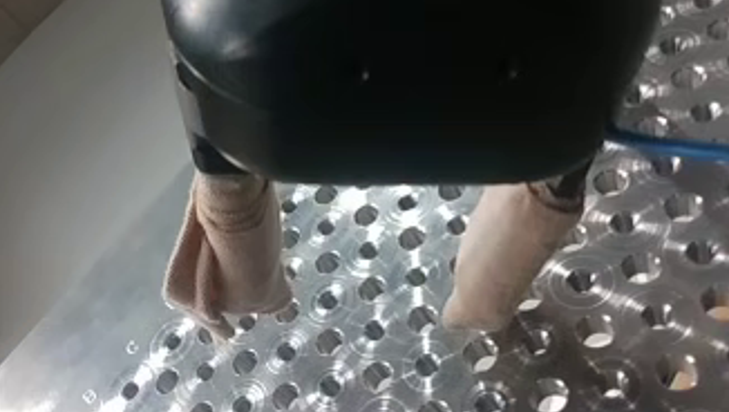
**Question:** I'd like to know how much farther the spot at (x=309, y=231) is than the spot at (x=676, y=361) from where the camera is. [cm]
**Answer:** 6.9 centimeters

**Question:** Would you say the spot at (x=381, y=155) is behind the spot at (x=671, y=267), depth-wise, from the camera's view?
**Answer:** nope

**Question:** what is distance of the spot at (x=157, y=251) to the camera
[cm]
**Answer:** 24.9 centimeters

**Question:** I want the one farther from the camera, the spot at (x=703, y=211) or the spot at (x=428, y=225).
**Answer:** the spot at (x=428, y=225)

**Question:** Tell me how far it is between the spot at (x=703, y=211) and the spot at (x=309, y=231). [cm]
**Answer:** 11.5 centimeters

**Question:** Measure how far the spot at (x=676, y=361) and the spot at (x=428, y=225) are from each other. [cm]
**Answer:** 7.8 centimeters

**Question:** how far is it the spot at (x=157, y=251) to the spot at (x=671, y=267)
[cm]
**Answer:** 17.1 centimeters

